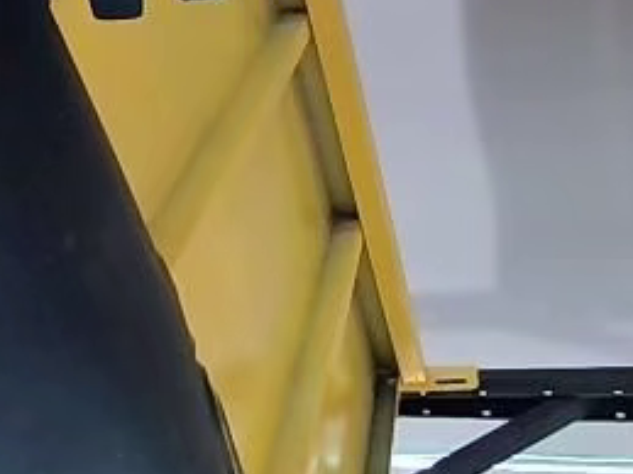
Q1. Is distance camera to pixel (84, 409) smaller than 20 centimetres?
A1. yes

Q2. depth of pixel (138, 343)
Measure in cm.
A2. 7.1

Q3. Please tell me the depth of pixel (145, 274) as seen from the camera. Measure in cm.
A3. 7.1

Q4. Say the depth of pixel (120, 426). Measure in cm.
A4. 7.3

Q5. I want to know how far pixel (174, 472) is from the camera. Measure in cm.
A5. 8.2

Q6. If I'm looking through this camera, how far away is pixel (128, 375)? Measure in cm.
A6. 7.1

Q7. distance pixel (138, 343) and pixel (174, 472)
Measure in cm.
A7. 1.9

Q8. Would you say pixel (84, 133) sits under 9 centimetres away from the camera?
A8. yes

